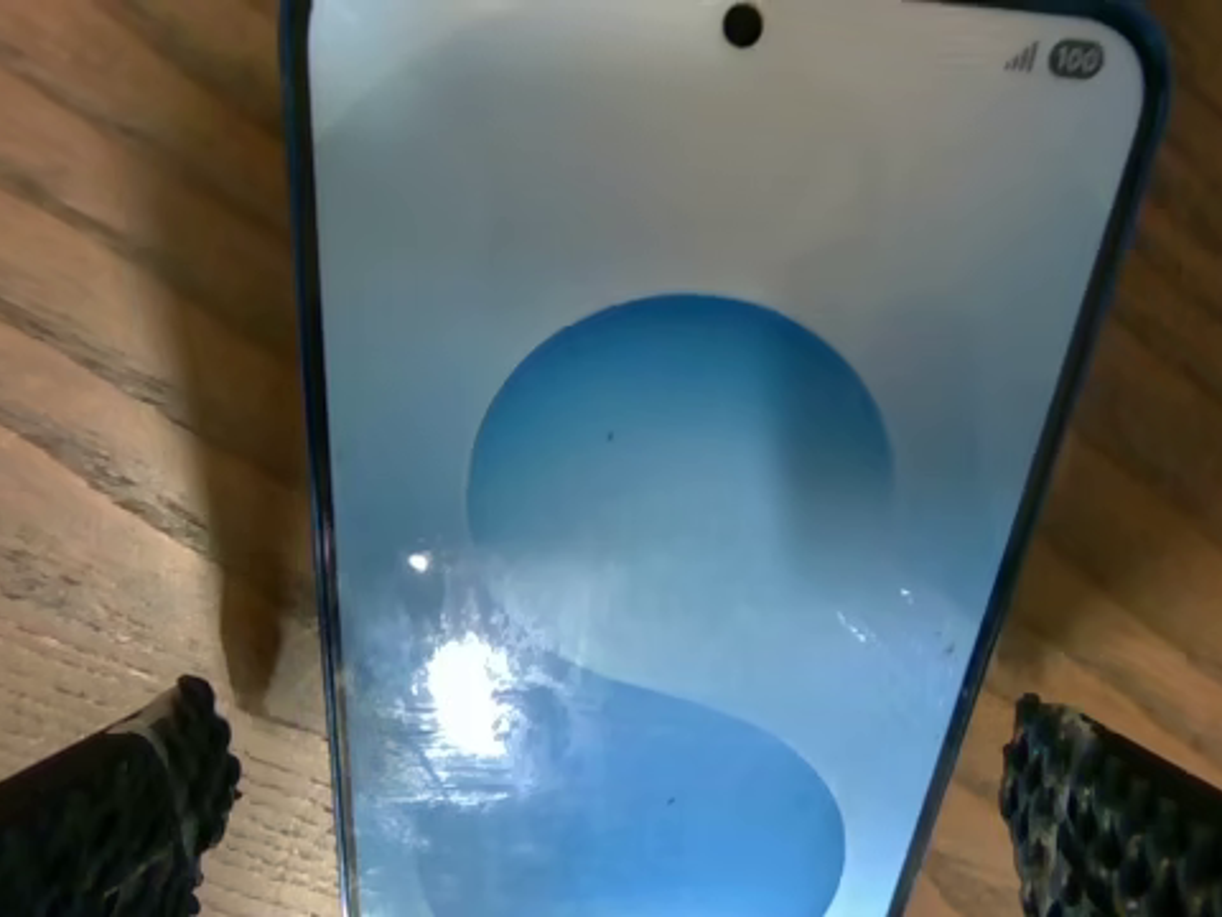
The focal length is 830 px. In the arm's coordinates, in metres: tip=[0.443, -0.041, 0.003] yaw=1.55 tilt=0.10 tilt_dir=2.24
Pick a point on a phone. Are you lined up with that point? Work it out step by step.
Phone: at (709, 238)
Spot straight below the gripper: (614, 749)
Error right in the picture ≈ 0.008 m
Error up in the picture ≈ 0.058 m
Picture right, in the arm's axes = (cos(yaw), sin(yaw)) = (cos(1.55), sin(1.55)) = (0.021, 1.000)
Picture up, in the arm's axes = (-sin(yaw), cos(yaw)) = (-1.000, 0.021)
Move = error right × picture right + error up × picture up = 0.008 × (0.021, 1.000) + 0.058 × (-1.000, 0.021) = (-0.058, 0.009) m
New position = tip + move = (0.443, -0.041) + (-0.058, 0.009) = (0.385, -0.032) m
Length of the move = √((-0.058)² + 0.009²) = 0.059 m
Lined up (within 0.02 m)? 0.059 ≥ 0.02, so no
